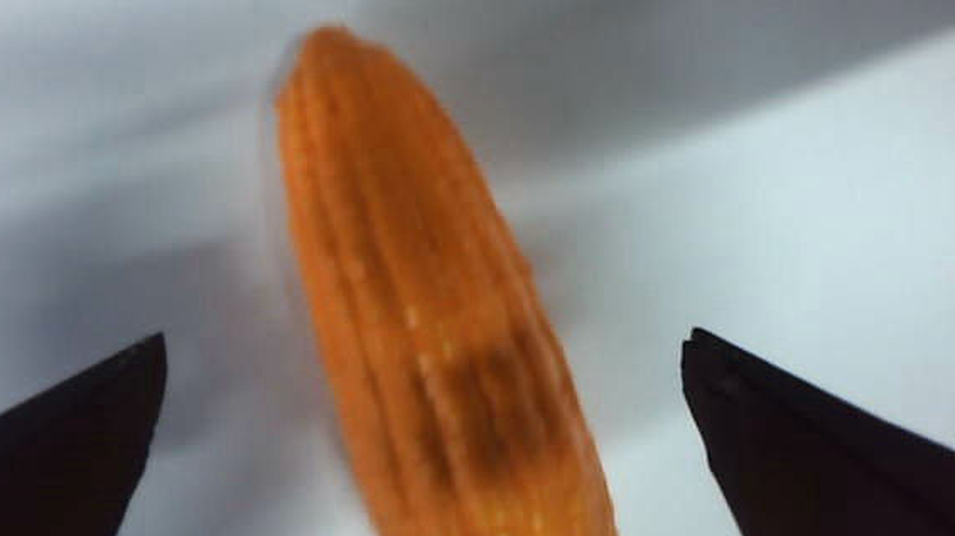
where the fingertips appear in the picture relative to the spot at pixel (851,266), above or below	below
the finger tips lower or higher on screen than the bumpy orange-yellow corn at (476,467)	higher
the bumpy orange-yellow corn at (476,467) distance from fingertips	0.9 inches
